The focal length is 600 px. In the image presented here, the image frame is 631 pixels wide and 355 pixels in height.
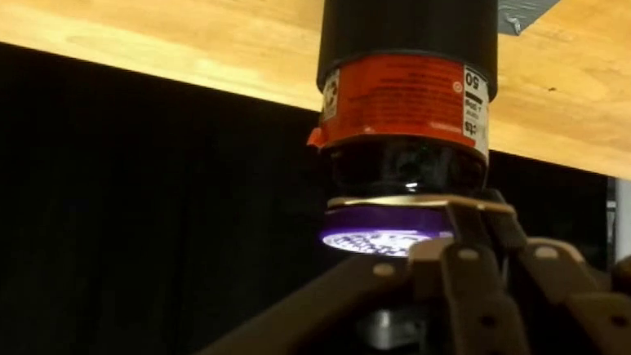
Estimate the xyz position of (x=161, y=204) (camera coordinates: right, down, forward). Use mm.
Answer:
(-161, 28, 650)

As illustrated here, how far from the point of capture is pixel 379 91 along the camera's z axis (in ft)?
0.73

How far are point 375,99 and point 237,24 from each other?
0.563 ft

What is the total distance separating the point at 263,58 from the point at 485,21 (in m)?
0.20

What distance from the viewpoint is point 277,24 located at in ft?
1.18

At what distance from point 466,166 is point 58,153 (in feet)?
1.69

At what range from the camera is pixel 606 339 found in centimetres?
8.8

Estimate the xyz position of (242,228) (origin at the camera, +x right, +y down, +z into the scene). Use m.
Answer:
(-0.078, 0.054, 0.663)

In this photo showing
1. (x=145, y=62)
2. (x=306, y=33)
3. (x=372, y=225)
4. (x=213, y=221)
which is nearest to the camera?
(x=372, y=225)

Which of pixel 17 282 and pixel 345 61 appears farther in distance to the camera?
pixel 17 282

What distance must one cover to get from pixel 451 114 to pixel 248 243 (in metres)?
0.47

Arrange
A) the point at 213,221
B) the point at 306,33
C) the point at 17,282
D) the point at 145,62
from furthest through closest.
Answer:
the point at 213,221, the point at 17,282, the point at 145,62, the point at 306,33

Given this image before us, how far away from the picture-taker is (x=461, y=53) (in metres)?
0.23

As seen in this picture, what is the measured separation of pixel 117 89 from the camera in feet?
2.19

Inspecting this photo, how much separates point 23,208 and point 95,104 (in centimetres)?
12.7

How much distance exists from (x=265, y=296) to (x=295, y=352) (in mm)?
563

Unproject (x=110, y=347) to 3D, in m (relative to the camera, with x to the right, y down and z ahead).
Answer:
(-0.196, 0.163, 0.609)

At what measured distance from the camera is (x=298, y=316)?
105 mm

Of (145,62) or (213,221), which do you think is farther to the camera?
(213,221)

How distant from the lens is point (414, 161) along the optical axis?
0.715 ft

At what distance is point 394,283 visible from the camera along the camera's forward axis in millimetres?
116

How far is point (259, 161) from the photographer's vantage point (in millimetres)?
692

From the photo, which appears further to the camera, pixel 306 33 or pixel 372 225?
pixel 306 33
